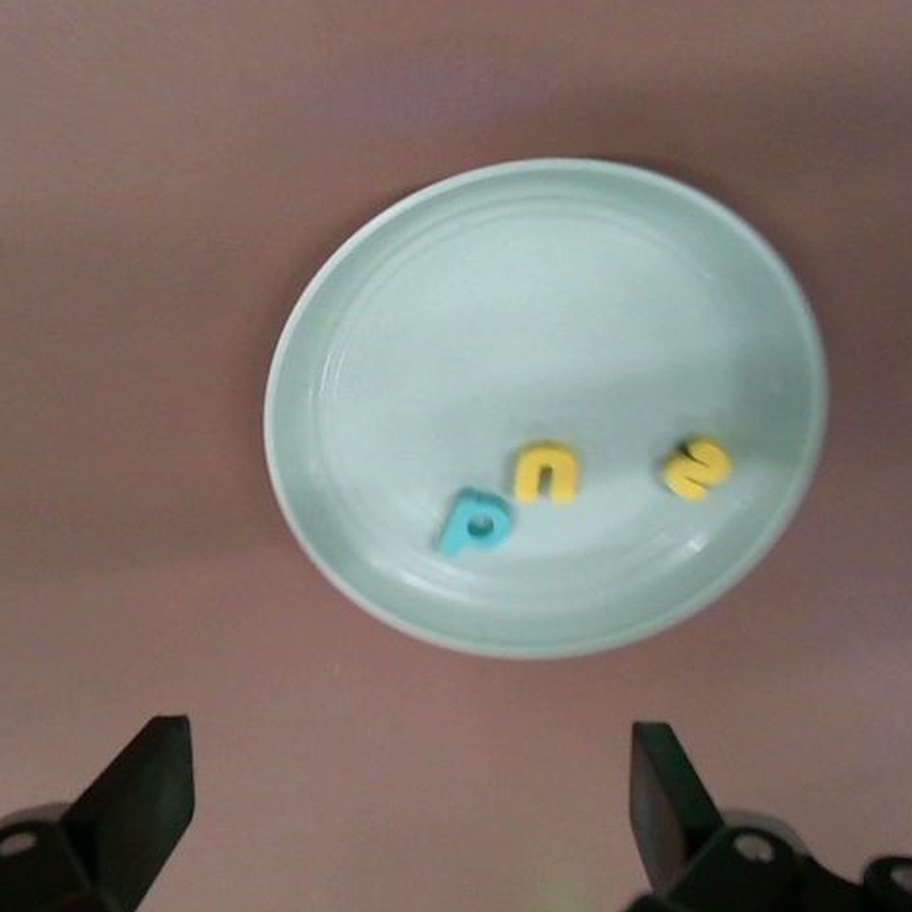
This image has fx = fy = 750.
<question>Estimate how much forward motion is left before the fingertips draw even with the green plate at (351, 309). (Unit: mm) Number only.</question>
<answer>106</answer>
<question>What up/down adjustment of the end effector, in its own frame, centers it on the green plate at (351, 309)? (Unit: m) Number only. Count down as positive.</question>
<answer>-0.102</answer>
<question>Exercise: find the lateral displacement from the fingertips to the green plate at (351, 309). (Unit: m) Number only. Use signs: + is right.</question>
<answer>-0.028</answer>
